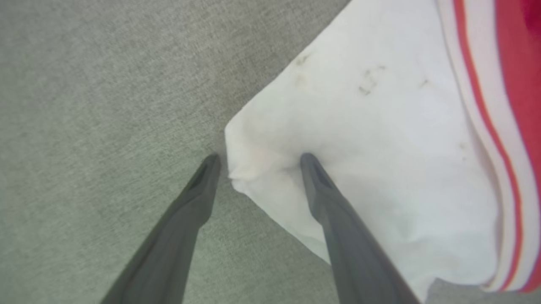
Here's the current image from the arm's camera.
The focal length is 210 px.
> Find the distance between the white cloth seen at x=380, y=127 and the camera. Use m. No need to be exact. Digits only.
0.09
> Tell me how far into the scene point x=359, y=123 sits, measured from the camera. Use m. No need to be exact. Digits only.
0.09
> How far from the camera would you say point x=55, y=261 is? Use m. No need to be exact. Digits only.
0.11
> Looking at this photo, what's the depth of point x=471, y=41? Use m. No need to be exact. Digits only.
0.08
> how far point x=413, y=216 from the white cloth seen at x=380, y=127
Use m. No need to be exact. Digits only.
0.05
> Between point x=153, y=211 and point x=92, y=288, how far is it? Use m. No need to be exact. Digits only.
0.07
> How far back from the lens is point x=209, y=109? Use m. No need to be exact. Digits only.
0.09
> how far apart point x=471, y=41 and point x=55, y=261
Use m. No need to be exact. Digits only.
0.24
